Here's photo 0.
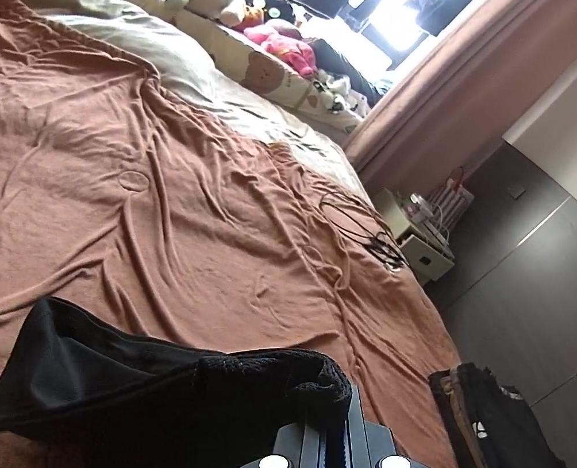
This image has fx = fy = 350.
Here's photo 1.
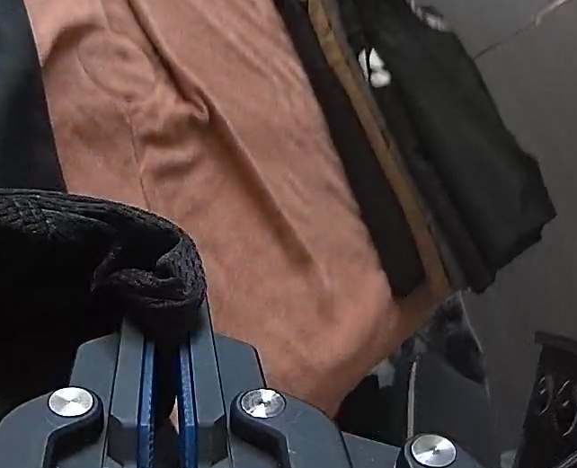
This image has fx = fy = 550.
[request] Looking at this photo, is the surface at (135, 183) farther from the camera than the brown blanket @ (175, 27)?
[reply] No
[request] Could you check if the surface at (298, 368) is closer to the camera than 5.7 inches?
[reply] No
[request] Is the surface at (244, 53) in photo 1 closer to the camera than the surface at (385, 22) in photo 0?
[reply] Yes
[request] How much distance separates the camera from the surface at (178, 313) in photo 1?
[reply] 3.9 inches
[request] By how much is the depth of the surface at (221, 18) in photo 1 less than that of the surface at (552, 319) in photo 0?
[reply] 30.3 inches
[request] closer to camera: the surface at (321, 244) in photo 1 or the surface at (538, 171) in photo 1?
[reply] The surface at (321, 244) in photo 1
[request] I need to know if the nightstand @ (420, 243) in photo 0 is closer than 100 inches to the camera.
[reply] Yes
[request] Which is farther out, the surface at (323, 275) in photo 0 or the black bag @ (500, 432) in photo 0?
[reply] The surface at (323, 275) in photo 0
